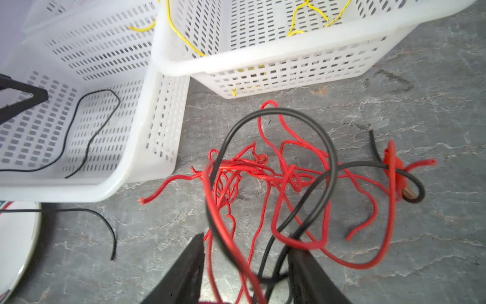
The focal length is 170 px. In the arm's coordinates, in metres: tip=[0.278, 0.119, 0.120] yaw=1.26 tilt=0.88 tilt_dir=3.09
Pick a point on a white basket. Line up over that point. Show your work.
White basket: pixel (83, 55)
Where the gripper would land: (243, 243)
Error right in the picture ≈ -0.328 m
Error up in the picture ≈ 0.281 m
Picture right, in the arm's axes = (cos(yaw), sin(yaw)) = (cos(1.26), sin(1.26)) = (0.306, 0.952)
Picture up, in the arm's axes = (-sin(yaw), cos(yaw)) = (-0.952, 0.306)
Move = error right * picture right + error up * picture up = -0.328 * (0.306, 0.952) + 0.281 * (-0.952, 0.306) = (-0.368, -0.226) m
New position = tip + move = (0.278, 0.119) + (-0.368, -0.226) = (-0.090, -0.107) m
Distance to move = sqrt((-0.368)^2 + (-0.226)^2) = 0.432 m
Lined up already (within 0.02 m)? 0.432 >= 0.02, so no
